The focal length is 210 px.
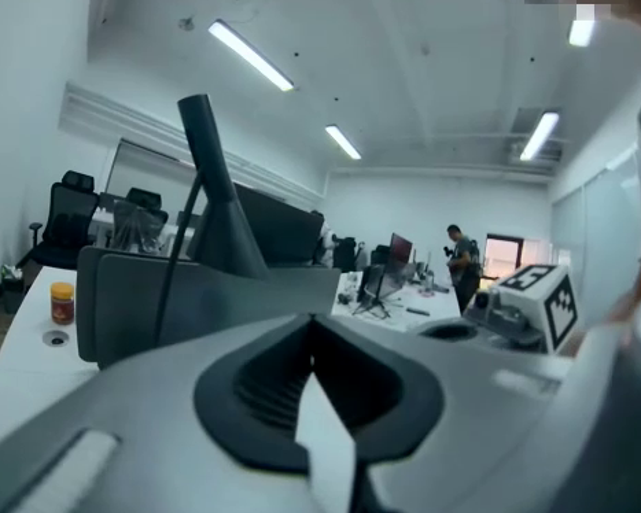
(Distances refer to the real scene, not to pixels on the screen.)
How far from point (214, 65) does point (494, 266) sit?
250.64 inches

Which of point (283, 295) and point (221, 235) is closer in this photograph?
point (221, 235)

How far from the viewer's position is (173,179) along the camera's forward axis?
8.761 feet

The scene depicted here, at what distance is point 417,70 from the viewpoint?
206.6 cm

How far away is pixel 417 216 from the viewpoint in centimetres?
445.9

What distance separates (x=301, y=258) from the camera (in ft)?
3.345

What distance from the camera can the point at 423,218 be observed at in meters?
4.391

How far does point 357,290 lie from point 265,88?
12.522ft

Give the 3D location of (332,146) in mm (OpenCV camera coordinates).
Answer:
(352, -2869, 4890)

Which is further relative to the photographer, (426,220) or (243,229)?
(426,220)

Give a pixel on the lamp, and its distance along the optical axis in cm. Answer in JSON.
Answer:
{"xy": [216, 205], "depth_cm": 27.9}

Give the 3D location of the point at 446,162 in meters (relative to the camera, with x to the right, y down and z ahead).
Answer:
(2.984, -2.069, 4.092)

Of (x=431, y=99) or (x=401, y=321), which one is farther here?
(x=431, y=99)

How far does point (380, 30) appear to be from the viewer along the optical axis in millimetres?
1571

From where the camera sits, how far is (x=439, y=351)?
72mm

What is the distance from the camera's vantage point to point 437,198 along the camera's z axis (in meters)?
4.265

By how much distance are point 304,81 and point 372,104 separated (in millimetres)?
1309

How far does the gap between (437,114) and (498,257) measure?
3.113m
